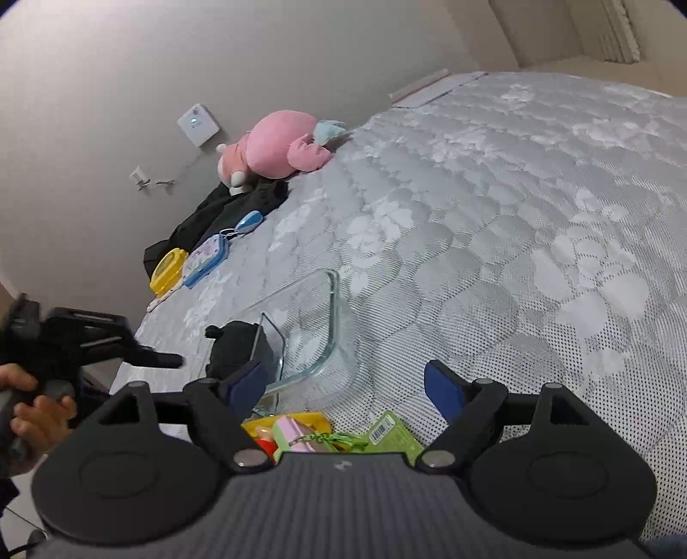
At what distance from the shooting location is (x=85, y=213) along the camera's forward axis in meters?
1.24

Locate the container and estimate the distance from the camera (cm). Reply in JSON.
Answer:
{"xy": [318, 331], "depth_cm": 36.5}

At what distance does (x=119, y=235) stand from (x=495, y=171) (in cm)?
167.4

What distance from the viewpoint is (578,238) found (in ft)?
0.78

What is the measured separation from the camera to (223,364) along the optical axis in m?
0.32

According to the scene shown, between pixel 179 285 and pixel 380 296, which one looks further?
pixel 179 285

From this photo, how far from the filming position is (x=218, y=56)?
3.145ft

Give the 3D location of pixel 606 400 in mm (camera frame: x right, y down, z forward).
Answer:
(168, 70, 143)

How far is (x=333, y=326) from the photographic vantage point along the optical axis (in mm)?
268

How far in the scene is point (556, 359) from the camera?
187 millimetres

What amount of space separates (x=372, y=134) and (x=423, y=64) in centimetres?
52.3

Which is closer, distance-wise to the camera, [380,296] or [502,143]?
[380,296]

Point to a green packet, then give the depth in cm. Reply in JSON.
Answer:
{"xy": [387, 434], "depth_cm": 20.2}

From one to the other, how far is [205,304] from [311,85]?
96.0cm

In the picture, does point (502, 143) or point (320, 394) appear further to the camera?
point (502, 143)

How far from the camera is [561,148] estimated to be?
33.7 centimetres

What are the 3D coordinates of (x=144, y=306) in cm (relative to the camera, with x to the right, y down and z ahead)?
(-113.6, 8.9, 159.4)

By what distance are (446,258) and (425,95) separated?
2.947 ft

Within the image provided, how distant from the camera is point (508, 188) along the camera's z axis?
0.35 meters
